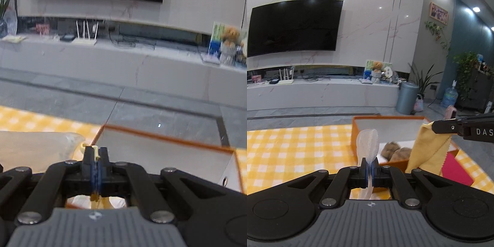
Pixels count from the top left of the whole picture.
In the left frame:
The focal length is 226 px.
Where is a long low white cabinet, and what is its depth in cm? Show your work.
Position in the image: (106, 64)
Opposite edges: (102, 82), (109, 44)
Size in pixels = √((109 − 102)² + (82 − 44)²) = 39 px
True size ≈ 32.5 cm
Distance from the camera = focal length × true size ÷ size in pixels = 226 × 32.5 ÷ 39 = 188.3 cm
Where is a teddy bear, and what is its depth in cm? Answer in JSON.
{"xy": [230, 39], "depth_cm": 155.6}
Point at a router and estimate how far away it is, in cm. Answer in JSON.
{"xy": [84, 34], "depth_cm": 195.5}
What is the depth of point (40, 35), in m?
2.089
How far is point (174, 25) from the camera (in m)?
1.747
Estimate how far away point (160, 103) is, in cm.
165.0
